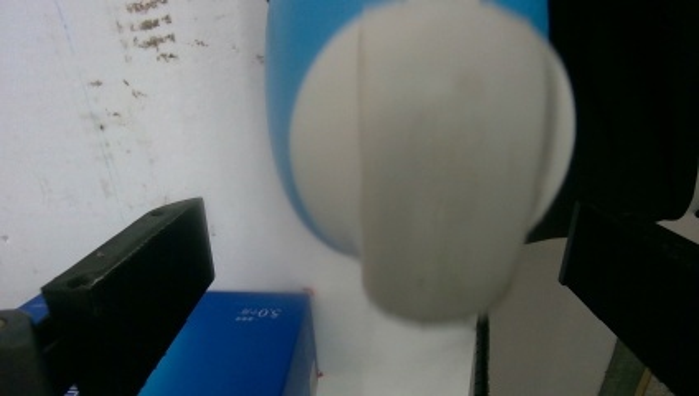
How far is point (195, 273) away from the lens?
0.294 ft

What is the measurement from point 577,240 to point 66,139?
336 mm

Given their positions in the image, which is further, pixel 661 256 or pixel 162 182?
pixel 162 182

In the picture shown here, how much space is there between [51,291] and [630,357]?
149.8 cm

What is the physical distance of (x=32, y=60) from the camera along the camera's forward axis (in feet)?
0.833

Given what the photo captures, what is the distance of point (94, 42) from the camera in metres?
0.247

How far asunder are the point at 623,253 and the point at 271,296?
27.1cm

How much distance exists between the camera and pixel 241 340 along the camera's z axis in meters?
0.257

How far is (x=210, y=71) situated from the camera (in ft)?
0.821

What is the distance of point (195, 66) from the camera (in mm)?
249

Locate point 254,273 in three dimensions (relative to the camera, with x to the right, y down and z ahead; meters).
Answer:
(-0.082, 0.064, 0.307)

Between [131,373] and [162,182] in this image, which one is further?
[162,182]

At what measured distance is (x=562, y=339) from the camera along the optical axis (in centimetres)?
110.9

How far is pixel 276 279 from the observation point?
308 mm

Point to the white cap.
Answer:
(429,165)

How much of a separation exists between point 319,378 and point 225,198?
0.649ft

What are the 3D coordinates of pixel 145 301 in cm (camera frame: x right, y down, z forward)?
(-4.1, 2.1, 7.1)
